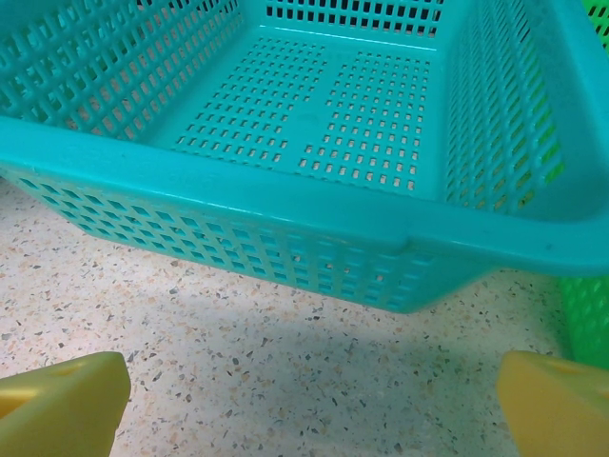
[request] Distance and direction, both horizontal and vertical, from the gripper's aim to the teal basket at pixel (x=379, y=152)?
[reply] right: 4.8cm / up: 0.8cm
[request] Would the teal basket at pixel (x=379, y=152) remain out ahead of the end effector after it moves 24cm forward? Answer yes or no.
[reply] no
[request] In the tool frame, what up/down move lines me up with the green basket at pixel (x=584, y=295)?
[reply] down: 2.2cm
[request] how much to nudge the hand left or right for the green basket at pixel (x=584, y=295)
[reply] right: 11.8cm
